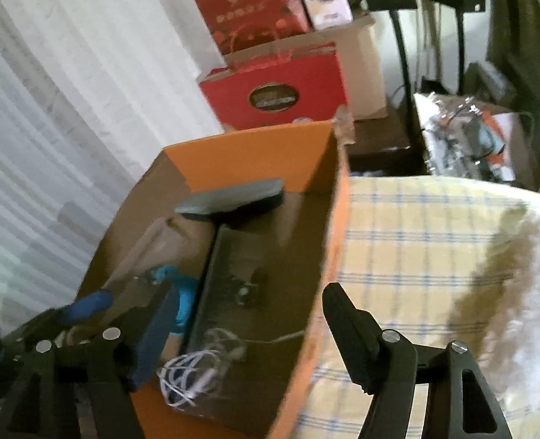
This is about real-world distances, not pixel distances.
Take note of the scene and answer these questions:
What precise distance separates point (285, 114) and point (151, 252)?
1.372 ft

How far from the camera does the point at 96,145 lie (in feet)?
1.014

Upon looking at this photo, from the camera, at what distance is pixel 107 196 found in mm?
373

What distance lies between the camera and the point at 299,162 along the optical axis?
0.265 meters

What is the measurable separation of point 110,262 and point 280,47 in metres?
0.531

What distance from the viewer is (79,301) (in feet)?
0.548

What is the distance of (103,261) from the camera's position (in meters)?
0.250

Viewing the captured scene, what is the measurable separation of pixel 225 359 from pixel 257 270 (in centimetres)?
10.0

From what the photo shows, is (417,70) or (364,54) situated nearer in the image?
(364,54)

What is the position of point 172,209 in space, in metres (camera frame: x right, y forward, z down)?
(-0.139, 0.345, -0.014)

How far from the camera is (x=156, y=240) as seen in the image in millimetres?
321

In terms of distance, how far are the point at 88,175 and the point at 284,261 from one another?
0.335m

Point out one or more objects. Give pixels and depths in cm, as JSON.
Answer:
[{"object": "yellow-and-blue checked cover", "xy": [422, 232], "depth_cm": 22.8}]

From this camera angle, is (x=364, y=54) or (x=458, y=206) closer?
(x=458, y=206)

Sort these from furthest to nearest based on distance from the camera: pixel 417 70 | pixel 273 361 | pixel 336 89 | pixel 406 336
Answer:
pixel 417 70
pixel 336 89
pixel 273 361
pixel 406 336

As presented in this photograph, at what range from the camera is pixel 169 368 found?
0.174 meters

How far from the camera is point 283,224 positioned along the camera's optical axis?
28.9cm

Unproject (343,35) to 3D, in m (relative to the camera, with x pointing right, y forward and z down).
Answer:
(0.166, 0.425, -0.393)
